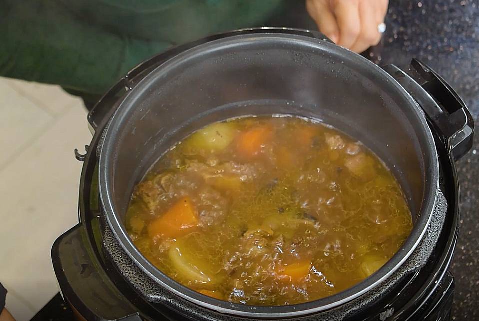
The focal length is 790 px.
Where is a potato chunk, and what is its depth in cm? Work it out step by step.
Location: (212, 137)
Endpoints: (186, 146), (236, 130)
Size in pixels = √((236 - 186)² + (146 - 130)²) = 52 px
Physical size ≈ 4.2 cm
Distance from the camera = focal length × physical size / size in pixels = 790 × 4.2 / 52 = 63.8 cm
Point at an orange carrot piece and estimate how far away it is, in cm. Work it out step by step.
Location: (175, 220)
Endpoints: (149, 235), (194, 209)
Size in pixels = √((194 - 149)² + (235 - 209)²) = 52 px
Physical size ≈ 3.9 cm
Distance from the camera = focal length × physical size / size in pixels = 790 × 3.9 / 52 = 59.2 cm
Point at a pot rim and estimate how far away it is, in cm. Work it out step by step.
Location: (268, 309)
Endpoints: (101, 196), (436, 199)
Size in pixels = √((436 - 101)² + (199 - 196)²) = 335 px
Physical size ≈ 21.0 cm
Distance from the camera = focal length × physical size / size in pixels = 790 × 21.0 / 335 = 49.5 cm
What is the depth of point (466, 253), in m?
0.63
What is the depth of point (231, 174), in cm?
61.0
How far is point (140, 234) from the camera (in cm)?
58.3
